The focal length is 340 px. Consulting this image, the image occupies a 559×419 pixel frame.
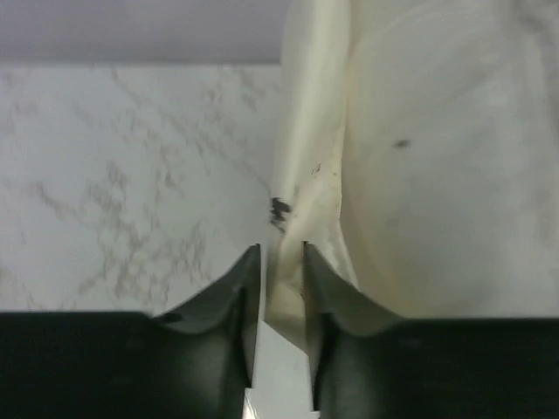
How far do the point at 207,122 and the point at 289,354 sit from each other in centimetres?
44.8

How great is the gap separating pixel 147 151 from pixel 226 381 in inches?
22.92

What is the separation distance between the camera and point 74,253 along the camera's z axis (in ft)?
1.556

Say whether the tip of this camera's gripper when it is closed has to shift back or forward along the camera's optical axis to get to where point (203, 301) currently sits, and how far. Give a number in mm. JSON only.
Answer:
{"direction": "back", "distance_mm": 62}

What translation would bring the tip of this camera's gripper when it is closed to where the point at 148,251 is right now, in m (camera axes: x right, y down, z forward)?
(-0.203, 0.043, 0.363)

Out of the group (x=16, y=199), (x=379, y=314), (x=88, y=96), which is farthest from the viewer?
(x=88, y=96)

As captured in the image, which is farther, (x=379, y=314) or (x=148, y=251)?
(x=148, y=251)

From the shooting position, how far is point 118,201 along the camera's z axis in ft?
1.744

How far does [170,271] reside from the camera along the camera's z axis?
51.2cm

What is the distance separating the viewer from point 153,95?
0.650m

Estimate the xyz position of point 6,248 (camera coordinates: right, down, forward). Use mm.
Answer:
(-367, 50, 447)

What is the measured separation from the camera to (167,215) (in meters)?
0.550

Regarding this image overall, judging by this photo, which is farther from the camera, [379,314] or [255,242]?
[255,242]

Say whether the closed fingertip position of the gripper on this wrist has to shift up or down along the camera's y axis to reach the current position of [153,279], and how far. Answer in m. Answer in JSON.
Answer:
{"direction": "down", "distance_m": 0.082}

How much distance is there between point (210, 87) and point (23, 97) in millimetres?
325

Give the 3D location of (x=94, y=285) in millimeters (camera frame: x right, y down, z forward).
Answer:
(-260, 102, 466)

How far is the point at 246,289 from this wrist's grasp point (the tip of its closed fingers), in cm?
4.7

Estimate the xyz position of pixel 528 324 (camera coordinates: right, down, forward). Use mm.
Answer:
(24, 11, 33)

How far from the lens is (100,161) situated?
55.0 centimetres

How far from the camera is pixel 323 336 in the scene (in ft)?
0.274

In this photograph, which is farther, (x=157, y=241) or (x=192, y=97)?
(x=192, y=97)

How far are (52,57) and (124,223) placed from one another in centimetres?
34.5

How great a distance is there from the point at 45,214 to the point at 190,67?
0.414 metres

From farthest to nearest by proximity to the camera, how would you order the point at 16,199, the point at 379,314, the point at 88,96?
the point at 88,96
the point at 16,199
the point at 379,314

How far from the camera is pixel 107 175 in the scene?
1.784ft

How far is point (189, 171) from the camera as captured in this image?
23.73 inches

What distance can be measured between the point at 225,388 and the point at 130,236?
49.5cm
